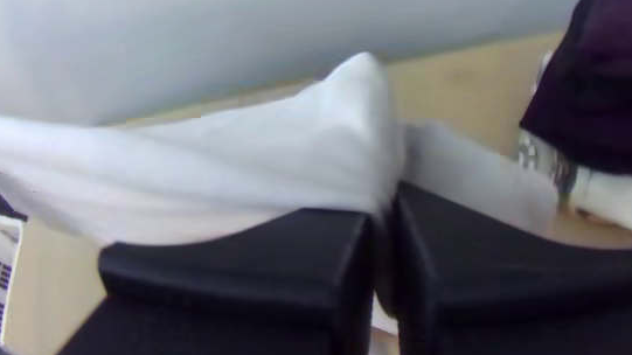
### Tell me how far into the scene the point at (629, 189) sits, measured from the camera.
(a) 247 mm
(b) 402 mm
(c) 656 mm
(d) 152 mm
a

### Where along the depth axis is the point at (91, 283), counting from the camera?
(a) 336 mm
(b) 559 mm
b

### the point at (610, 138) vs the point at (192, 77), which is further away
(a) the point at (192, 77)
(b) the point at (610, 138)
a

### Which has the larger distance to the camera, the point at (594, 78) or the point at (481, 82)?
(a) the point at (481, 82)
(b) the point at (594, 78)
a

### The point at (209, 48) — depth?
(a) 2109 mm
(b) 4050 mm
(c) 572 mm
(d) 1099 mm
c

